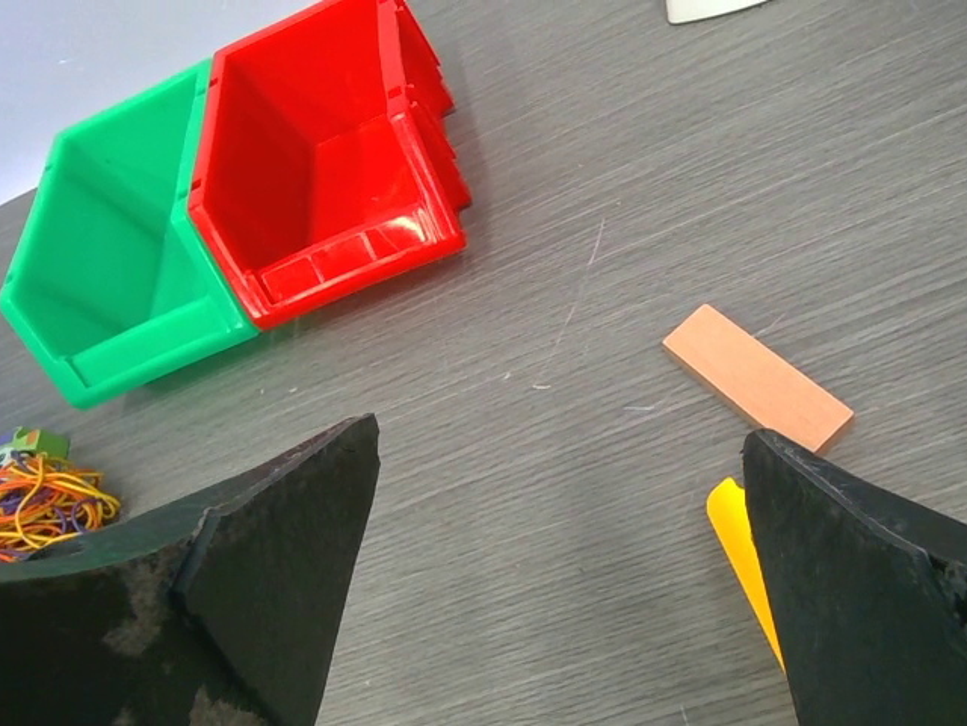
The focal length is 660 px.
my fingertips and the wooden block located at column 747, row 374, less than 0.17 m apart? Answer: Yep.
